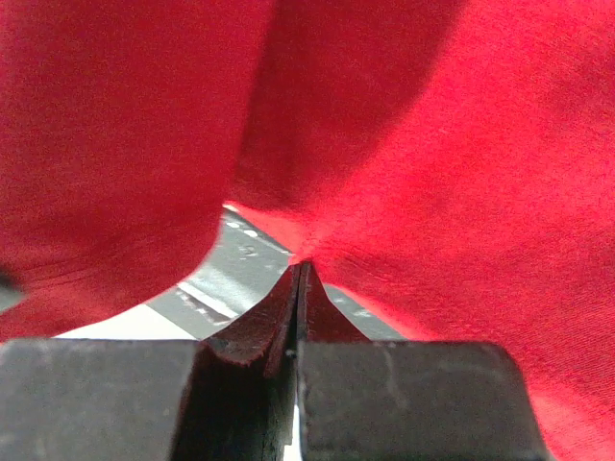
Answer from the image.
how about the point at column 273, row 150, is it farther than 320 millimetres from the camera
no
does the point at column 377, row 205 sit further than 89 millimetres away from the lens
yes
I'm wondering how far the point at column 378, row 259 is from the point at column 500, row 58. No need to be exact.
I'd say 76 millimetres.
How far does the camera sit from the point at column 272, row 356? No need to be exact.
The camera is 40 millimetres from the point at column 272, row 356.
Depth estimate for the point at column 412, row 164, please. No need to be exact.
That's 118 millimetres.
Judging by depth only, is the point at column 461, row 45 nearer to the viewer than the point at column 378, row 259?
yes
